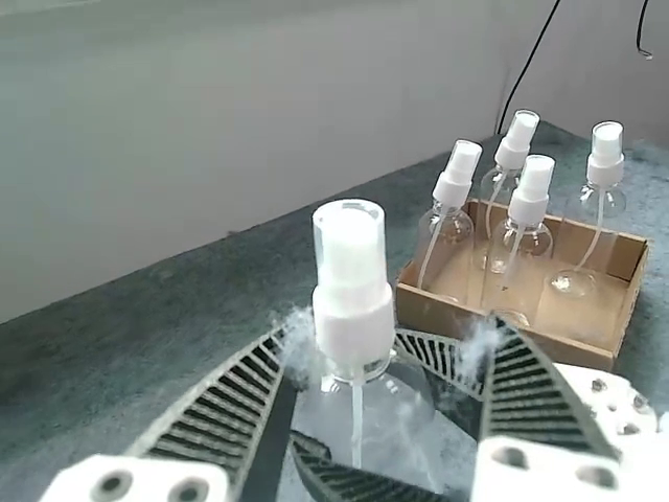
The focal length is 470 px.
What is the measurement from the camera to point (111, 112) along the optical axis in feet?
1.333

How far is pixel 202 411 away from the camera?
8.7 centimetres

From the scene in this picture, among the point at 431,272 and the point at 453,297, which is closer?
the point at 431,272

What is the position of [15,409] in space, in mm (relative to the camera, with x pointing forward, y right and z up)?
(355, -241, -119)

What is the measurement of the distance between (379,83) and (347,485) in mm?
489

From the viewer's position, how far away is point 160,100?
42.4 centimetres

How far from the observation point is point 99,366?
0.383 meters

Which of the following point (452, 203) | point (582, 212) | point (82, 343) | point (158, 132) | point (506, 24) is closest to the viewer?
point (452, 203)

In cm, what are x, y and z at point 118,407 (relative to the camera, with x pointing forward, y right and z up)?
(34.9, -16.0, -11.5)

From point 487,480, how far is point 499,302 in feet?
0.974

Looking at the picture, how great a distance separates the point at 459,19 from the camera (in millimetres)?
561

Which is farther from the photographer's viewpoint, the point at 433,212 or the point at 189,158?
the point at 189,158

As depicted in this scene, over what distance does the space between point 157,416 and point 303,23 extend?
1.227 ft

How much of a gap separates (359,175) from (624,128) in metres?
0.603

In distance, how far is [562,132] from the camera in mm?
683

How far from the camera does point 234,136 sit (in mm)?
478

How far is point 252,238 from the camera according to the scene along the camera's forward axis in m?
0.518

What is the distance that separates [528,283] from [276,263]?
0.243 metres

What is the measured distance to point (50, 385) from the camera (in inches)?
14.59

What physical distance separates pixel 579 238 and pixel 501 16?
14.33 inches

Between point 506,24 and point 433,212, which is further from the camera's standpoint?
point 506,24

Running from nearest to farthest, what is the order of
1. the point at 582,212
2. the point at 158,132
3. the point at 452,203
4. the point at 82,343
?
the point at 452,203, the point at 582,212, the point at 82,343, the point at 158,132

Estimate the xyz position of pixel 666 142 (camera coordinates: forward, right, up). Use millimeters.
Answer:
(1009, 708, 232)
